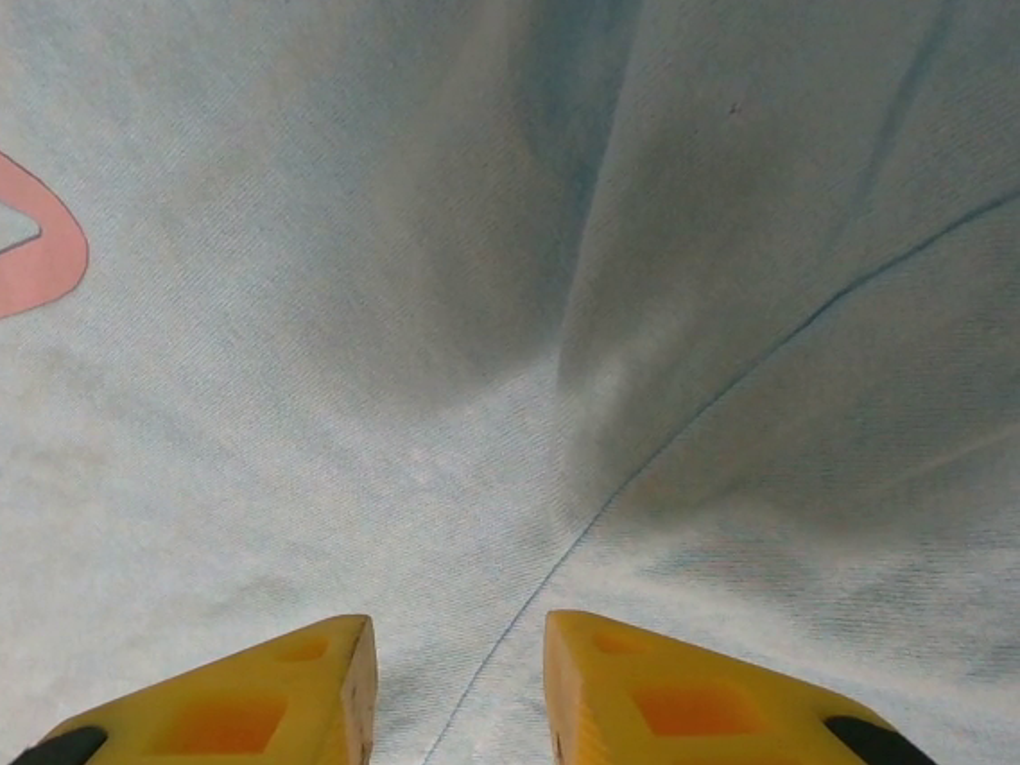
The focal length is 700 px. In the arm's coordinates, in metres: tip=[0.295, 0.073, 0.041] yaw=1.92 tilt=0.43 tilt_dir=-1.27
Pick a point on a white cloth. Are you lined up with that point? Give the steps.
White cloth: at (524, 283)
Going straight down, the gripper lands at: (533, 519)
Error right in the image ≈ -0.003 m
Error up in the image ≈ 0.042 m
Image right, in the arm's axes = (cos(yaw), sin(yaw)) = (cos(1.92), sin(1.92)) = (-0.342, 0.940)
Image up, in the arm's axes = (-sin(yaw), cos(yaw)) = (-0.940, -0.342)
Move = error right * image right + error up * image up = -0.003 * (-0.342, 0.940) + 0.042 * (-0.940, -0.342) = (-0.038, -0.017) m
New position = tip + move = (0.295, 0.073) + (-0.038, -0.017) = (0.257, 0.056) m
Distance to move = sqrt((-0.038)^2 + (-0.017)^2) = 0.042 m
Lined up (within 0.02 m)? 0.042 >= 0.02, so no
